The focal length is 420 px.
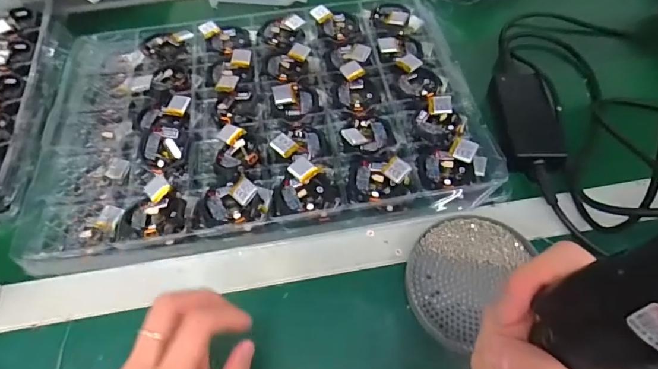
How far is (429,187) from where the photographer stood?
0.394m

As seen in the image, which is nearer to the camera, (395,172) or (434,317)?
(434,317)

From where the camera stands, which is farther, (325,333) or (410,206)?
(410,206)

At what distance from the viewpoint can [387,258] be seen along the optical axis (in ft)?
1.239

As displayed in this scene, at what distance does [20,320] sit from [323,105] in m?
0.336

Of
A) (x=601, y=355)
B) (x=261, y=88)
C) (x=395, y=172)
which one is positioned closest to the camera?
(x=601, y=355)

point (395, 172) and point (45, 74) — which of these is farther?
point (45, 74)

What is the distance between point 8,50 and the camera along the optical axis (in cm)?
52.2

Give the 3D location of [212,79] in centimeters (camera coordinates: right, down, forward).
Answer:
(-13.2, -12.0, 48.0)

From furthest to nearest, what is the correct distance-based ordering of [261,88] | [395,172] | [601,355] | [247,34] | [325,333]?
[247,34], [261,88], [395,172], [325,333], [601,355]

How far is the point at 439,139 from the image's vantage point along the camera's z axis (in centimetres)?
41.5

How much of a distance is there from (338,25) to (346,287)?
0.331m

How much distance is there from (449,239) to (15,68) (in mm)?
524

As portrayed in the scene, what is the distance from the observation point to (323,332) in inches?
13.50

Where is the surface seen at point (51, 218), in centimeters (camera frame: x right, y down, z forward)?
(-25.7, 3.1, 39.8)

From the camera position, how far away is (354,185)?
1.318 feet

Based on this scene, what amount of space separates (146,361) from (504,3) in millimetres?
676

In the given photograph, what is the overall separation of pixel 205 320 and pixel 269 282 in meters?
0.102

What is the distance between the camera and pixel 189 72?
1.574ft

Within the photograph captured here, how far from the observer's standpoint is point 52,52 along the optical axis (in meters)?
0.528

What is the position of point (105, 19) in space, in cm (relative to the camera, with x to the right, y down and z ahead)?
(-31.8, -23.6, 60.3)

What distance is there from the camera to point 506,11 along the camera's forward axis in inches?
25.90

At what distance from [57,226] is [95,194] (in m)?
0.043
